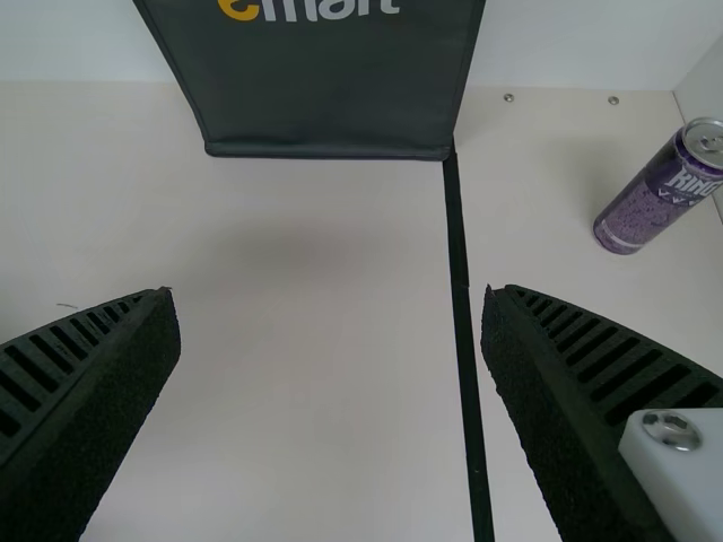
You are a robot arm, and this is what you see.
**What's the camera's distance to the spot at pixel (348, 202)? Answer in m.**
Roughly 0.514 m.

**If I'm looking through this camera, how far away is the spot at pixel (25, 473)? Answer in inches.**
Roughly 2.5 in.

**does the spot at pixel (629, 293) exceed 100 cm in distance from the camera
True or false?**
False.

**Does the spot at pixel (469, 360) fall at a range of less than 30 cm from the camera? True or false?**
False.

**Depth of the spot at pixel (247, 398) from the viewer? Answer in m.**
Roughly 0.420 m.

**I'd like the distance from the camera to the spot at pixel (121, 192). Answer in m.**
Roughly 0.516 m.

